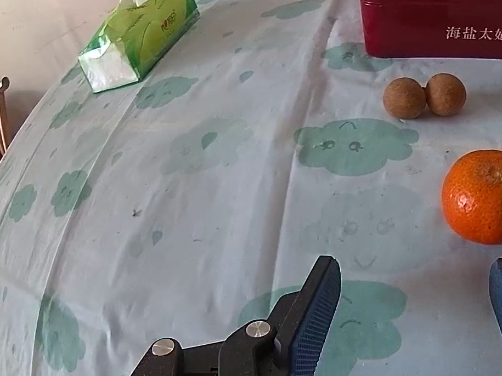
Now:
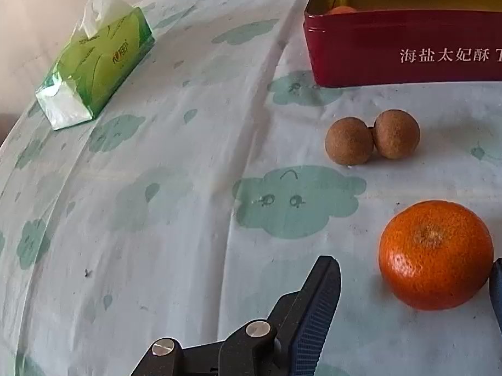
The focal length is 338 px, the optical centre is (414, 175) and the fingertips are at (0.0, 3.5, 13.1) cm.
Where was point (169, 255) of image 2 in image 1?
[229, 191]
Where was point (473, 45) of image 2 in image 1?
out of view
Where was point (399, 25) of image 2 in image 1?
[444, 5]
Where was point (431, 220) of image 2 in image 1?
[490, 161]
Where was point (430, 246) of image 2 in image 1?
[491, 181]
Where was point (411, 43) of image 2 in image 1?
[455, 22]
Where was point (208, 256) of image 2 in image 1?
[270, 190]
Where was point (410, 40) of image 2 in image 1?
[454, 19]
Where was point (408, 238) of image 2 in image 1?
[470, 174]
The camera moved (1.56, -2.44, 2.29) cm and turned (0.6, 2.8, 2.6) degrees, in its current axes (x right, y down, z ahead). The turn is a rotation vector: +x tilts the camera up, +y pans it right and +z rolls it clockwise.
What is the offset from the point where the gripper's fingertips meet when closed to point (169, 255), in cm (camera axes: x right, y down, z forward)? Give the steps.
Same point in image 1: (229, 191)
Lens distortion: too large to triangulate
Depth by eye ≈ 13.2 cm
Right of the camera ≈ -12.1 cm
Down from the camera ≈ 3.9 cm
Offset = (right, down, depth) − fingertips = (-12.1, 3.9, 13.2) − (0.0, 3.5, 13.1) = (-12.1, 0.4, 0.1) cm
If I closed now, would that point be between the fingertips? no
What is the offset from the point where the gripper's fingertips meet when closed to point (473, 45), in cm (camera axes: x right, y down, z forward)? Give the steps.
Same point in image 1: out of view, so can't triangulate
Depth by eye ≈ 19.6 cm
Right of the camera ≈ 3.7 cm
Down from the camera ≈ -8.1 cm
Offset = (right, down, depth) − fingertips = (3.7, -8.1, 19.6) − (0.0, 3.5, 13.1) = (3.7, -11.6, 6.5) cm
If I closed now, would that point be between the fingertips? no
